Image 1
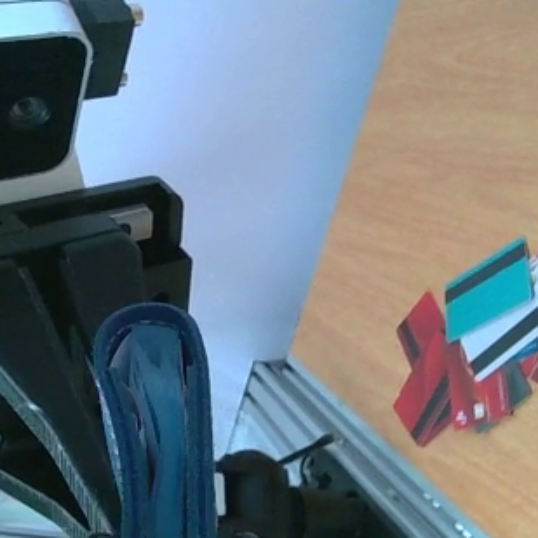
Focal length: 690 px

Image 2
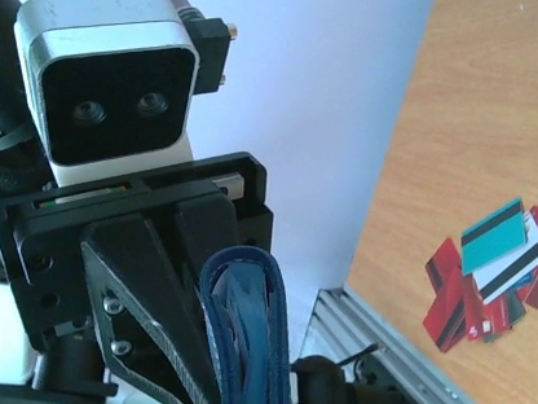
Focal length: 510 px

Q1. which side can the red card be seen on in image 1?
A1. right

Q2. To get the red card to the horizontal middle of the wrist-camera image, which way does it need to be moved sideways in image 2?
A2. left

